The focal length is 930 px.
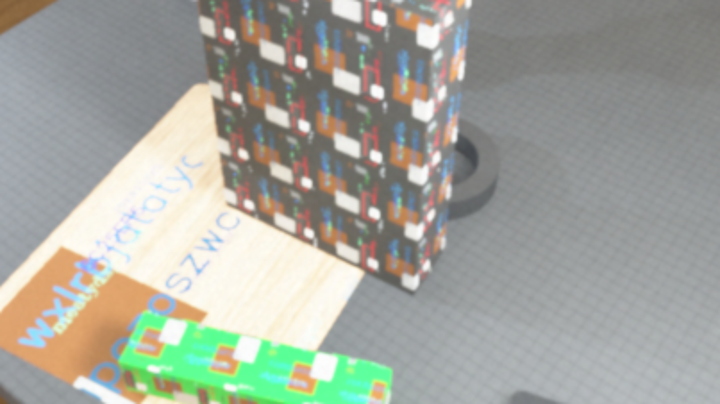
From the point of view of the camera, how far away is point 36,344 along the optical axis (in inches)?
29.32

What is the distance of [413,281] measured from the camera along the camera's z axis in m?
0.765

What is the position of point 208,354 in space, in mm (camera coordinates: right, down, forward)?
(-112, 112, 694)

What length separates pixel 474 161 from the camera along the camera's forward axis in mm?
875

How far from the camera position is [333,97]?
2.185 feet

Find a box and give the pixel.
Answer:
[258,379]

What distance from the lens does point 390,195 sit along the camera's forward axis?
706 mm

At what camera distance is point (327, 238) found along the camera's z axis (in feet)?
2.592

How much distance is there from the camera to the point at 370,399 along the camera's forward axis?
671 millimetres

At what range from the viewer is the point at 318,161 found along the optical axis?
0.726m
